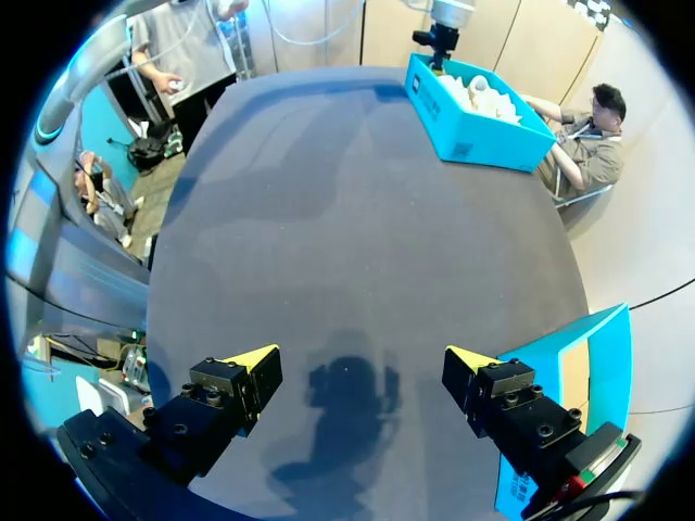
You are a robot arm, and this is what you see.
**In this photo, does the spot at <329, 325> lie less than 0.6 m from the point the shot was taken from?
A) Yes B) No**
A)

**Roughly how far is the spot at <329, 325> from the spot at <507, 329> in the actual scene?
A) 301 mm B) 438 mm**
A)

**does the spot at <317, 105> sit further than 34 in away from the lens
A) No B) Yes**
A)

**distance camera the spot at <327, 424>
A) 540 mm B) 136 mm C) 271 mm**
C)

